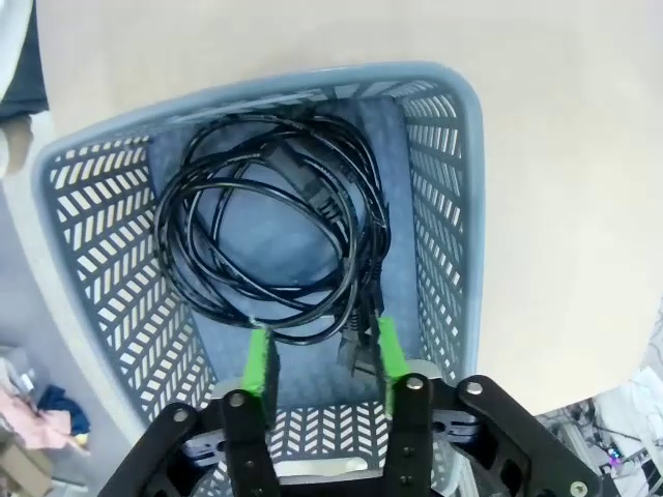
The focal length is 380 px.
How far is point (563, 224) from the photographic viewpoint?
0.290 metres

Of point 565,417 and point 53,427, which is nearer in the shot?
point 565,417

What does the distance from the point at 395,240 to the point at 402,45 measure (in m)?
0.151

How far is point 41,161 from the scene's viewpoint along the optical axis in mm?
147

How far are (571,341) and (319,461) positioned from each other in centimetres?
28.7

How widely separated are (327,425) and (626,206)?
0.361m

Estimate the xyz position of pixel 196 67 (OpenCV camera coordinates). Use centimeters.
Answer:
(-10.2, -13.9, 24.4)

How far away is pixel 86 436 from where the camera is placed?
180.8 cm

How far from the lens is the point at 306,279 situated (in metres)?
0.311

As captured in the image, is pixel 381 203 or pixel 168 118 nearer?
pixel 168 118

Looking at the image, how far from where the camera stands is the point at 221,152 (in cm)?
25.4

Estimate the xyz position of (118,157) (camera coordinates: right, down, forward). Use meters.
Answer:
(-0.151, -0.068, 0.229)

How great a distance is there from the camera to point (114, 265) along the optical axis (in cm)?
22.0

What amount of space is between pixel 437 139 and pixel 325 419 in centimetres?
28.4

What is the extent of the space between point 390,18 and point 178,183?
0.643 feet

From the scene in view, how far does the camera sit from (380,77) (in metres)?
0.136

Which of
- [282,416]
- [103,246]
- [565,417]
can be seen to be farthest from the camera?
[565,417]

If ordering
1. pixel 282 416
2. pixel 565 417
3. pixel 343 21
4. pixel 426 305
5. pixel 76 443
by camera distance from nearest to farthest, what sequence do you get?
pixel 343 21, pixel 426 305, pixel 282 416, pixel 565 417, pixel 76 443

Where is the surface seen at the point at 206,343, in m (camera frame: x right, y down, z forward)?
(-0.121, 0.086, 0.340)

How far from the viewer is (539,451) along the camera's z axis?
0.243 feet

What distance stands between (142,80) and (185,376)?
248 mm

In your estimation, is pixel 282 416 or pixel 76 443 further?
pixel 76 443

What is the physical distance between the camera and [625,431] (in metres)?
1.266
